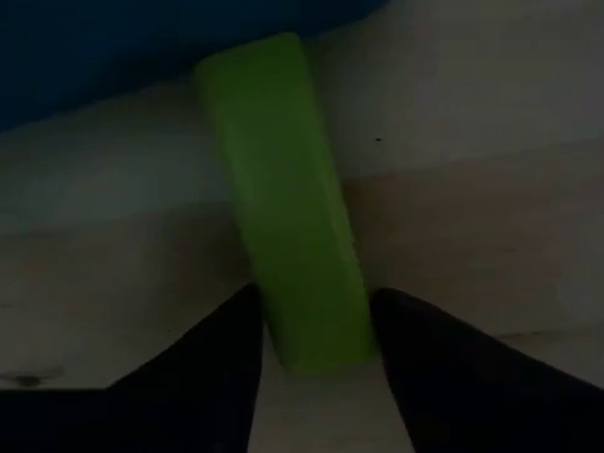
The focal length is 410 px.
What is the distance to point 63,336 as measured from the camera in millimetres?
118

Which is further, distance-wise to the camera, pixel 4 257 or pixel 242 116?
pixel 4 257

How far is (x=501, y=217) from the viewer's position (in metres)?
0.102

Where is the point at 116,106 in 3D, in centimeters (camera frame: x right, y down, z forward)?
(-4.9, -3.2, 10.6)

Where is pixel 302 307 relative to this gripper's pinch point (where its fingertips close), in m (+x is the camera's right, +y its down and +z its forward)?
(-0.005, -0.001, -0.012)

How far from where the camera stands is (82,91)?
0.101m

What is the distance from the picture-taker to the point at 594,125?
9.7cm

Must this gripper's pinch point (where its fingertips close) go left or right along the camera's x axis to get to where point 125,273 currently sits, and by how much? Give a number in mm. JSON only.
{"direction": "left", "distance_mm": 55}

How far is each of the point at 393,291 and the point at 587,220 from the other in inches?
1.95

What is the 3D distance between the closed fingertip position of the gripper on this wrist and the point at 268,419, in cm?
3.9

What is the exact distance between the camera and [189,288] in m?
0.112

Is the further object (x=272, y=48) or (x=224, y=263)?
(x=224, y=263)

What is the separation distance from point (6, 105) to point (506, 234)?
5.16 inches

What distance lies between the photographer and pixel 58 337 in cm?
11.8

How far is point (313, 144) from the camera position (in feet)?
0.302

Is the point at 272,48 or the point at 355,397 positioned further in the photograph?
the point at 355,397

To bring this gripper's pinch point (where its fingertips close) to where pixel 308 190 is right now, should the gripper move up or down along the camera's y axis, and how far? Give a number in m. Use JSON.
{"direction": "up", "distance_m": 0.028}

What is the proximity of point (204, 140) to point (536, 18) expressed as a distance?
0.083 metres

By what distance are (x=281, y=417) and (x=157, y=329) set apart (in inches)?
1.72

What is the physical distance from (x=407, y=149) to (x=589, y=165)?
4.2cm

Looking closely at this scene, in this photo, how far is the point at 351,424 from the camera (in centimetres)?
11.5

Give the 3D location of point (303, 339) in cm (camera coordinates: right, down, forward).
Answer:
(0.0, 2.7, 9.9)

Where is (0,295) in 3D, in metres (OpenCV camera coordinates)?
(-0.091, 0.021, 0.118)

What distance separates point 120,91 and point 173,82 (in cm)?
1.4

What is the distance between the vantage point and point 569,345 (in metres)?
0.106
